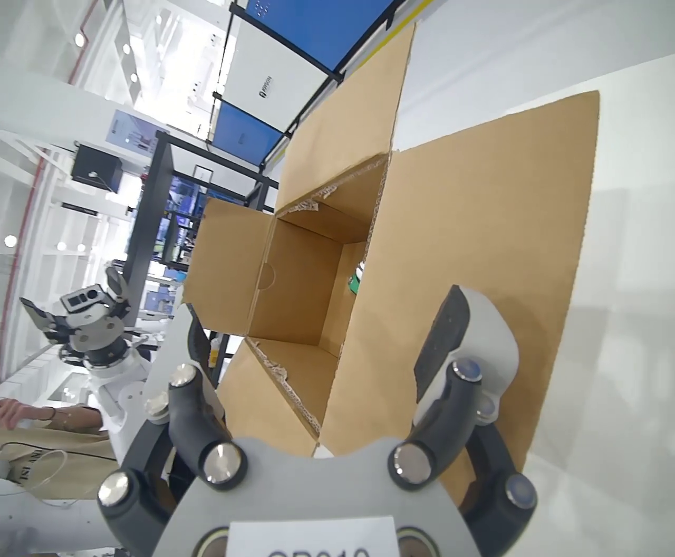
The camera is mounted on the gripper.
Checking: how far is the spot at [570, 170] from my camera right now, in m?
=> About 0.110 m
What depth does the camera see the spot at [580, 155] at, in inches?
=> About 4.2 in
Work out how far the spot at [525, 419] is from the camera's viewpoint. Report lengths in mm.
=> About 105 mm
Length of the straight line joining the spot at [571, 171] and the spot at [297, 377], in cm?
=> About 31.6 cm
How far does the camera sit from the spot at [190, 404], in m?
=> About 0.070 m
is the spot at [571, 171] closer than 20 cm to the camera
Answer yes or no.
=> Yes
